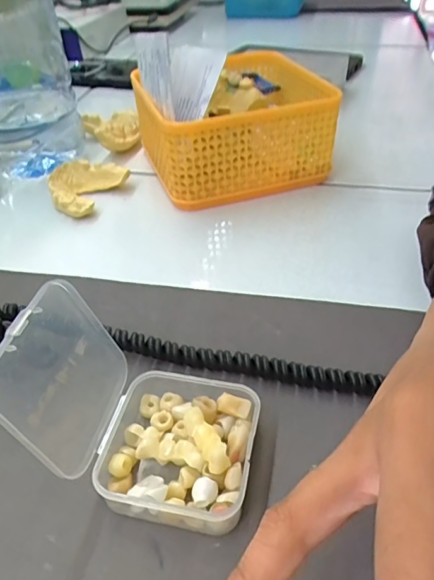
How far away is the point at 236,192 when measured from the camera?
1.097 ft

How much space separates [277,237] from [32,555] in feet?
0.716

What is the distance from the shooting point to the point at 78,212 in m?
0.325

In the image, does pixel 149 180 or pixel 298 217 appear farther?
pixel 149 180

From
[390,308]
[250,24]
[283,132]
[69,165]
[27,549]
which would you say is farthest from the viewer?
[250,24]

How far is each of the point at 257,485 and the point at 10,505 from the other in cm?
9.4

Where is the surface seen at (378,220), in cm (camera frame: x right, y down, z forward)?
(11.2, -4.8, 32.0)

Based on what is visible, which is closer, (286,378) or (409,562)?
(409,562)

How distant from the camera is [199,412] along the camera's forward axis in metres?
0.184

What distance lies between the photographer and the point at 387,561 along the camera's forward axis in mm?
100

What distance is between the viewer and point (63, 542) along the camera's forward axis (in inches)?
6.52

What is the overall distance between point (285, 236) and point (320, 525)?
0.208 m

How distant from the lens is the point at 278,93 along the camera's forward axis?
0.407m

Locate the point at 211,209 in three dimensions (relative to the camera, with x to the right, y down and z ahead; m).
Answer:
(-0.004, -0.057, 0.330)

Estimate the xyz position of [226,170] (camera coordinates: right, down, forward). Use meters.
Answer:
(0.007, -0.083, 0.322)

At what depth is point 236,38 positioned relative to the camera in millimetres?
857

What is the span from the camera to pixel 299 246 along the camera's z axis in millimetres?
298

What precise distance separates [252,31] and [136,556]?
84.6 centimetres

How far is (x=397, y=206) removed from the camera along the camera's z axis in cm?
33.2

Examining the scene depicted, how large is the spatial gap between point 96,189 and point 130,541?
0.261 meters

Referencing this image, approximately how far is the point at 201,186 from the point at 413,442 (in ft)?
0.801

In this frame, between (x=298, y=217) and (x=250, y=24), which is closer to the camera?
(x=298, y=217)

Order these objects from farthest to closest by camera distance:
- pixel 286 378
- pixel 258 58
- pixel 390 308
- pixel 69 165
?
pixel 258 58 → pixel 69 165 → pixel 390 308 → pixel 286 378
